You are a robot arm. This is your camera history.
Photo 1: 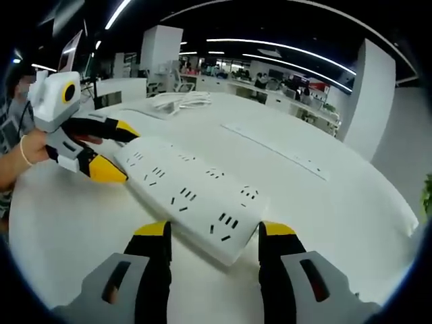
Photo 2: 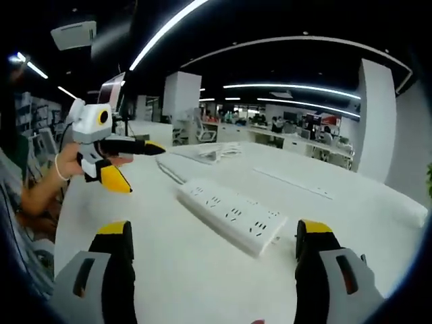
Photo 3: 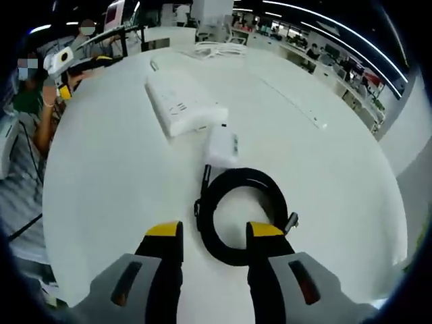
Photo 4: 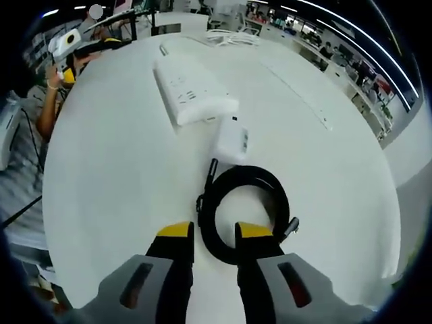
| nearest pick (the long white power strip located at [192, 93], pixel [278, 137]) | long white power strip located at [192, 93] |
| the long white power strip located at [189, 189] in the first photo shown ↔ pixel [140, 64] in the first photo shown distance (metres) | 5.18 |
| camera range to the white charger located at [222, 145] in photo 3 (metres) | 0.15 |
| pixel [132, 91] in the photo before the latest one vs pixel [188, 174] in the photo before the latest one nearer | pixel [188, 174] in the photo before the latest one |
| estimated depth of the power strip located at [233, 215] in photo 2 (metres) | 0.21 |
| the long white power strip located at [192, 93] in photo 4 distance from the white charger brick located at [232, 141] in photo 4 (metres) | 0.09 |
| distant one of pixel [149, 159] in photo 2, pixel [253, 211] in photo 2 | pixel [149, 159] in photo 2 |
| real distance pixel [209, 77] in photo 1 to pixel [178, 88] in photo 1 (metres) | 0.74 |
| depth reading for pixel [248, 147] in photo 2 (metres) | 0.92 |
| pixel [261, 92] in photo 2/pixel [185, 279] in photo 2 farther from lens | pixel [261, 92] in photo 2 |
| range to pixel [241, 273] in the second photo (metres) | 0.13 |
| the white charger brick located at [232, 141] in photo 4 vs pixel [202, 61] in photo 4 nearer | white charger brick located at [232, 141] in photo 4 |
